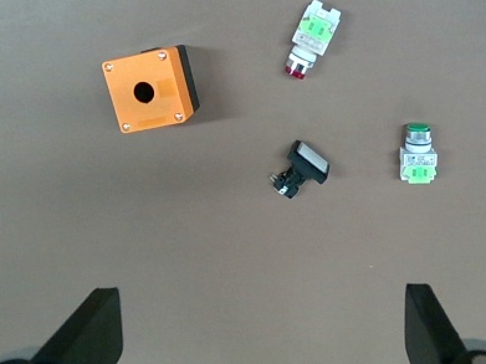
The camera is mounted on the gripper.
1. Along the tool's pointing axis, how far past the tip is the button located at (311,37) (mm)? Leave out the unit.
355
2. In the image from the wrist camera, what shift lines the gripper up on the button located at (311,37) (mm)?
25 right, 112 up
